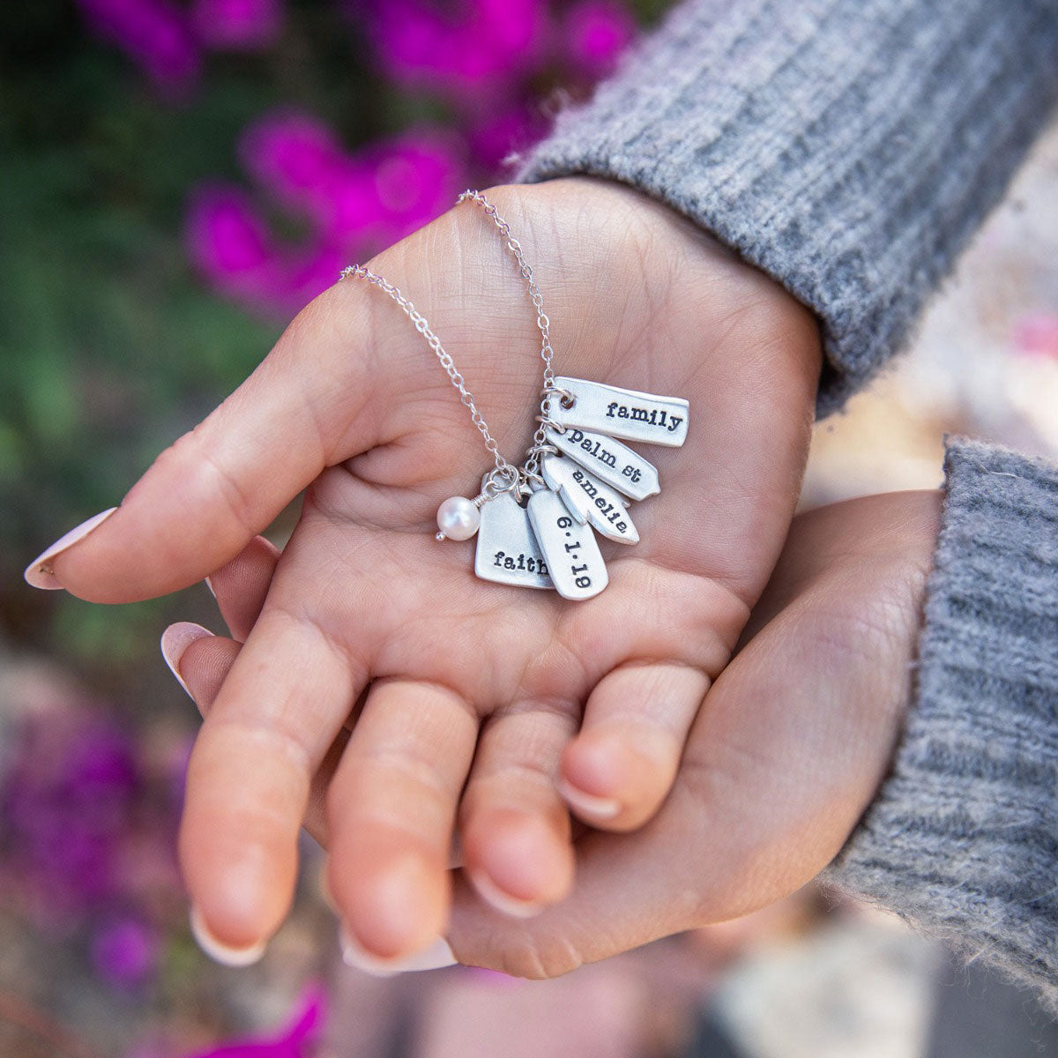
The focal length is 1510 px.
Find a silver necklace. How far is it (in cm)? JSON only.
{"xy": [555, 464], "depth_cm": 23.7}
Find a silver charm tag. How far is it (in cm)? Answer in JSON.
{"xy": [622, 413], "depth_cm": 23.3}
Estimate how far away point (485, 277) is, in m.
0.229
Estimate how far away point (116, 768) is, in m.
0.304
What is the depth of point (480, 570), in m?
0.219
